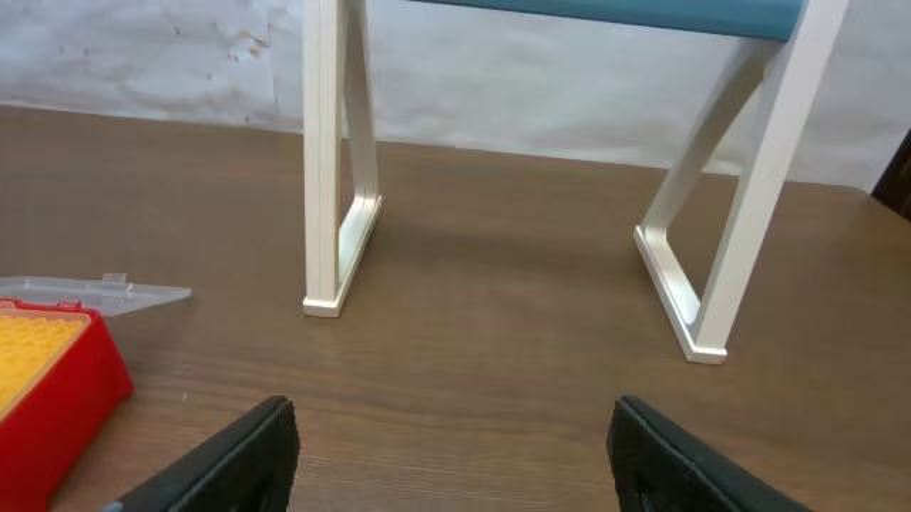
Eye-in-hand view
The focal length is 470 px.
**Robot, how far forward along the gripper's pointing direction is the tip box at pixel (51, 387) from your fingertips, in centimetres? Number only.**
9.2

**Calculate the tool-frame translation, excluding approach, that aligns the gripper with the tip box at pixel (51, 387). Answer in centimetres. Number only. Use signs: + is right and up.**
[-19.2, -8.1]

